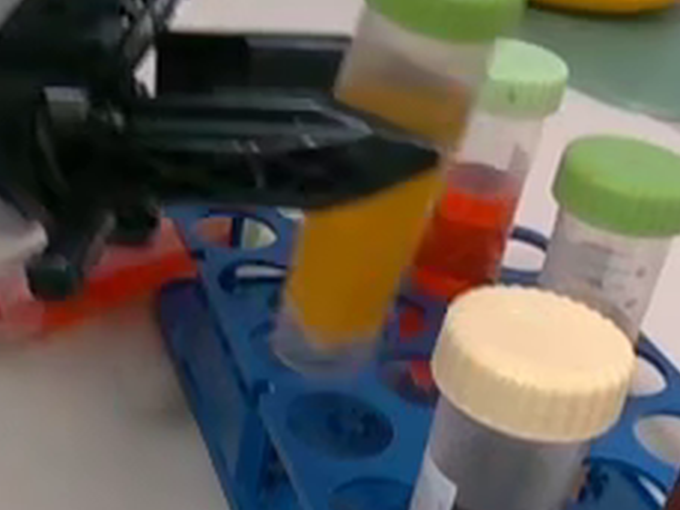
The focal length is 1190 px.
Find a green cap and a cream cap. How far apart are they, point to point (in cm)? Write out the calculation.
Green cap: pixel (624, 183), depth ≈ 27.2 cm
Cream cap: pixel (532, 362), depth ≈ 20.0 cm
Difference across the image ≈ 5.6 cm
Depth difference = 27.2 − 20.0 = 7.2 cm
Straight-line distance = √(difference across the image² + depth difference²) = √(5.6² + 7.2²) = 9.1 cm
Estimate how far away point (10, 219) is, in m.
0.305
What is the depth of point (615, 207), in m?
0.272
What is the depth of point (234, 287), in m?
0.353
